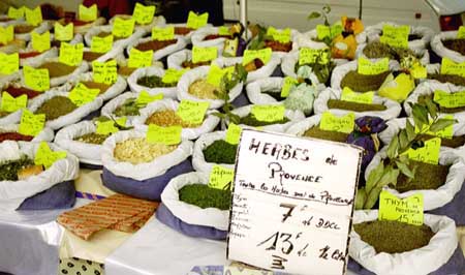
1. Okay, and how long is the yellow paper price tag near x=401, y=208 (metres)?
0.11 m
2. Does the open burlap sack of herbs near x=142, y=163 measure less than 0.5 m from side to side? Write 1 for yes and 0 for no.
1
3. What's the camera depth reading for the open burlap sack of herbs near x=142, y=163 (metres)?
2.50 m
